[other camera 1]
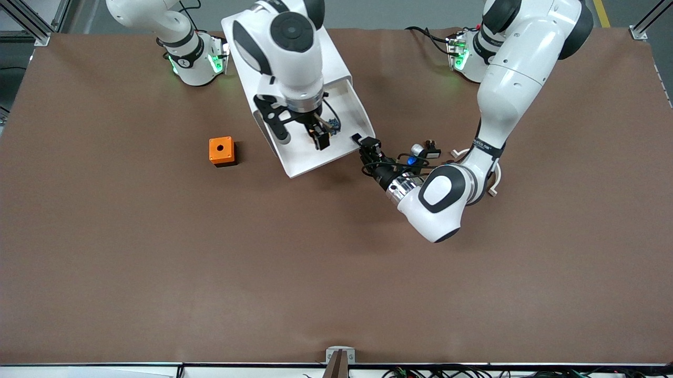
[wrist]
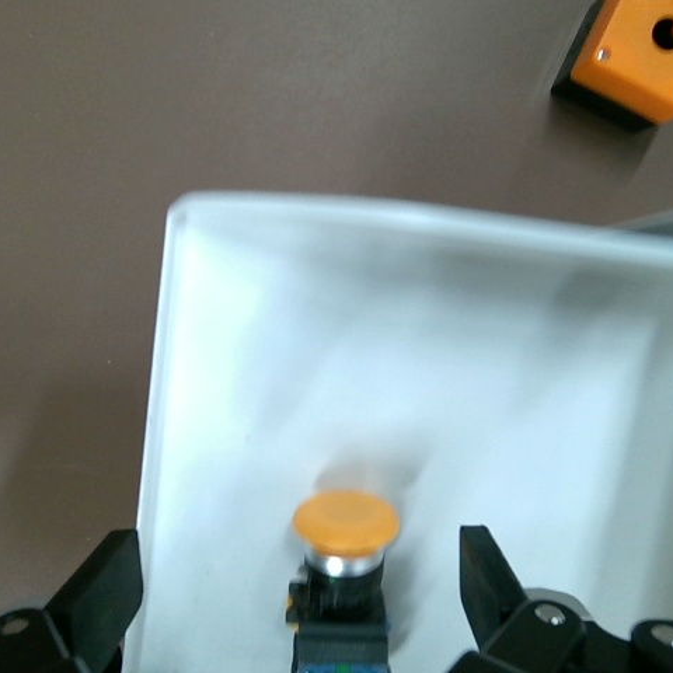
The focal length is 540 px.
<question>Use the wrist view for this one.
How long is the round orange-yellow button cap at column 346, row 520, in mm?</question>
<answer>41 millimetres</answer>
